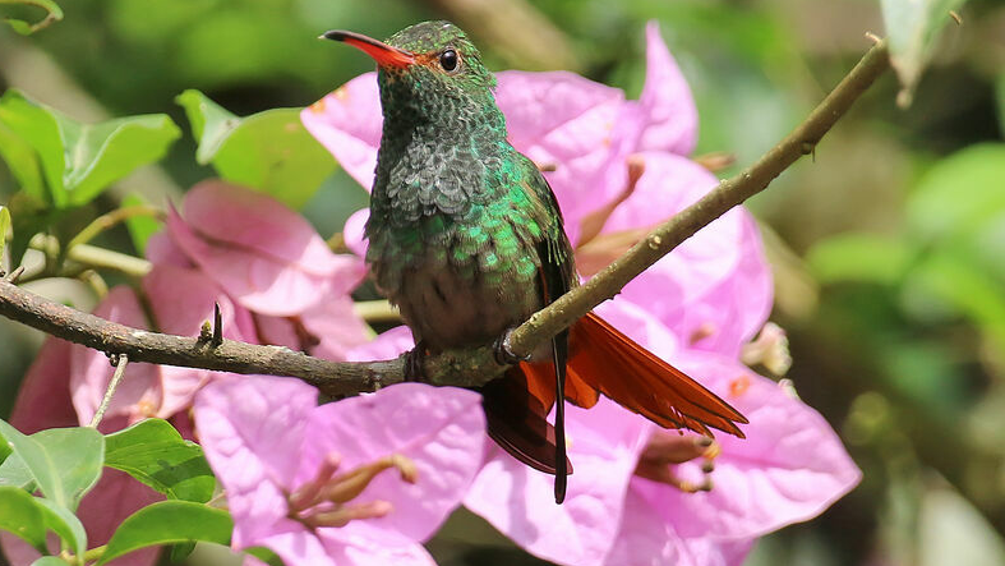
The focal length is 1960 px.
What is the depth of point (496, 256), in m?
0.408
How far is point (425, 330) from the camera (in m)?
0.410
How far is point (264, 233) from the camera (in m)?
0.401
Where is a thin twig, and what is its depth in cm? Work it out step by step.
Position in the image: (700, 208)
Edge pixels: (515, 353), (889, 65)
Size in pixels = sqrt((889 - 515)**2 + (353 - 65)**2) = 472 px
Physical size ~ 7.1 cm
Depth = focal length * physical size / size in pixels = 1960 * 7.1 / 472 = 29.5 cm
